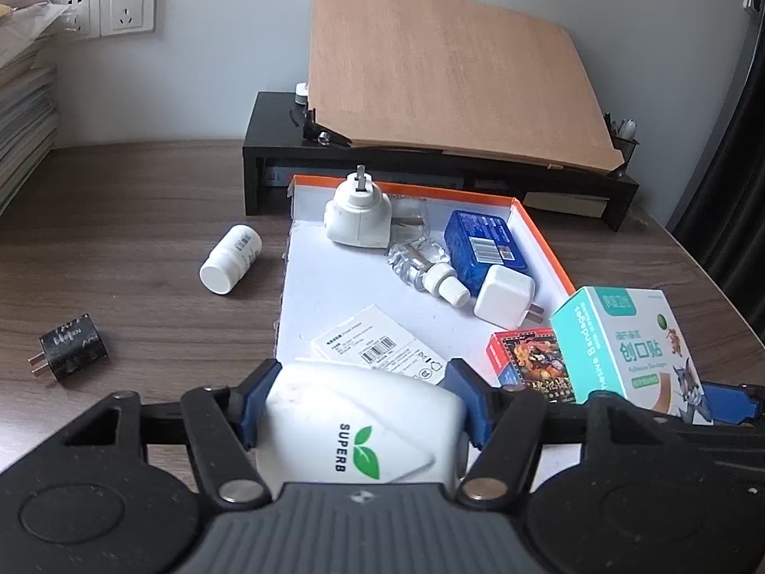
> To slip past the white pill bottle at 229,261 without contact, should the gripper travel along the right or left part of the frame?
right
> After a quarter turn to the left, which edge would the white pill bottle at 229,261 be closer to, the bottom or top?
bottom
